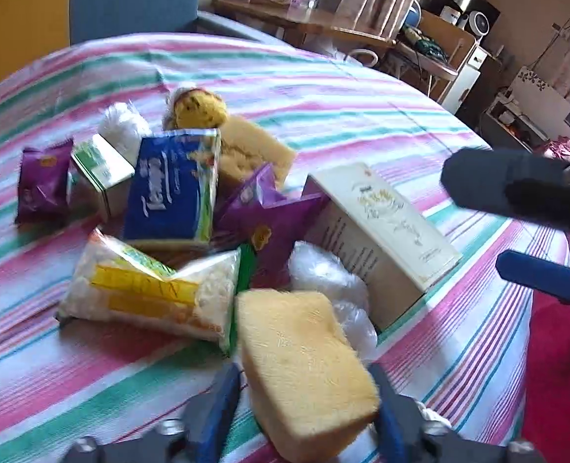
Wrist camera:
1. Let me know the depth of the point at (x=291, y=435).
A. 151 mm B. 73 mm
B
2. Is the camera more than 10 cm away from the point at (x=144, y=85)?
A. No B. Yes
B
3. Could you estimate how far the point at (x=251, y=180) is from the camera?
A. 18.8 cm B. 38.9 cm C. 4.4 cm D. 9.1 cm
A
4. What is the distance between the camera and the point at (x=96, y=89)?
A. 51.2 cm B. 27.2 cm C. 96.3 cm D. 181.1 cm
B
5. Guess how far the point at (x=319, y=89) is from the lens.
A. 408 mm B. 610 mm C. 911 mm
A
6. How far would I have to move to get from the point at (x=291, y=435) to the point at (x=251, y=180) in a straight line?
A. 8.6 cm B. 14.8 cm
B
